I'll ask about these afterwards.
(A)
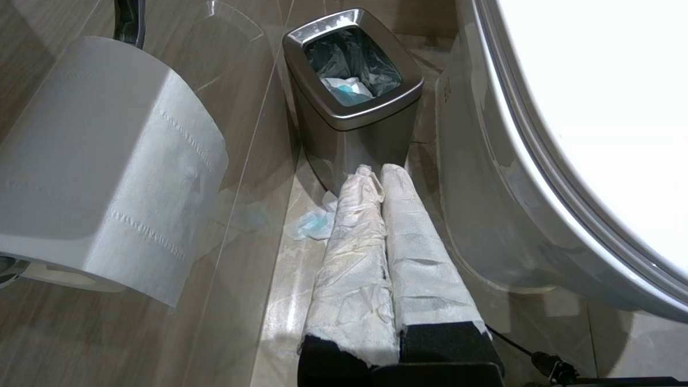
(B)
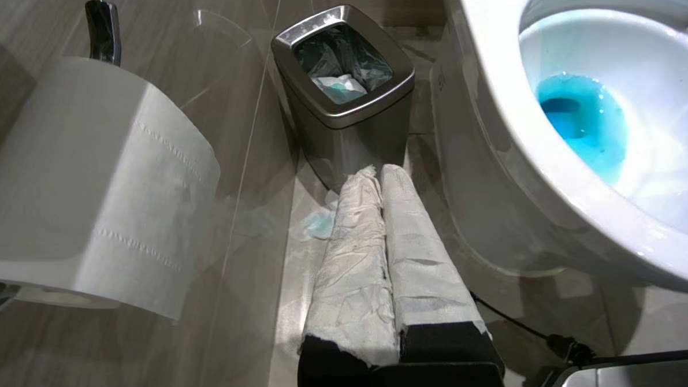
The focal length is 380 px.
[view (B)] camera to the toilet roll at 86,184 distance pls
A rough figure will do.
14 cm

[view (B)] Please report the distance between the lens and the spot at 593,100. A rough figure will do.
57 cm

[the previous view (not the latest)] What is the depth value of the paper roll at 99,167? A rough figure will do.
14 cm

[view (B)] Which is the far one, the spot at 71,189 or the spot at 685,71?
the spot at 685,71

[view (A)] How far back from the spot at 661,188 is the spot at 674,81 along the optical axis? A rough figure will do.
5 cm

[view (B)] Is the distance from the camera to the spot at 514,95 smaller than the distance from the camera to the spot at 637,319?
yes

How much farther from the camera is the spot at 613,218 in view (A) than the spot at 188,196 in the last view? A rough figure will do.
11 cm

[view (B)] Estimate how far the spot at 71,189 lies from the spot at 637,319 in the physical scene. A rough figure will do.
85 cm

